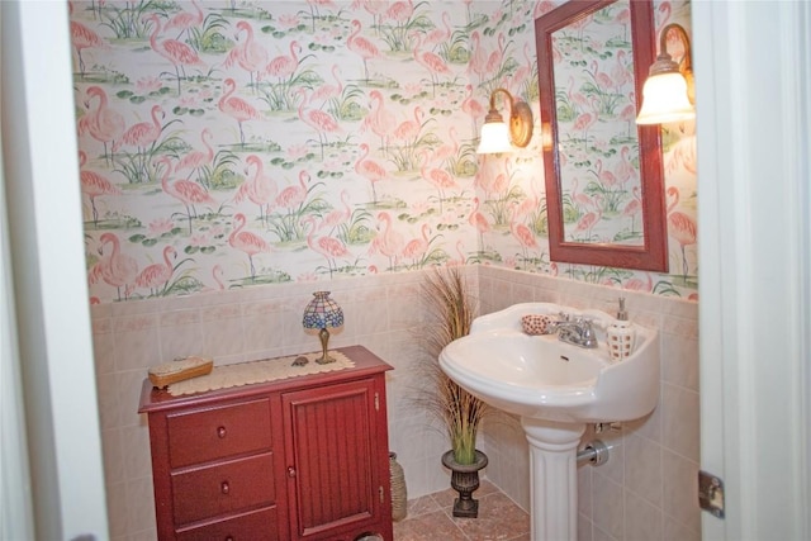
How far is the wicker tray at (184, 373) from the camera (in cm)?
218.8
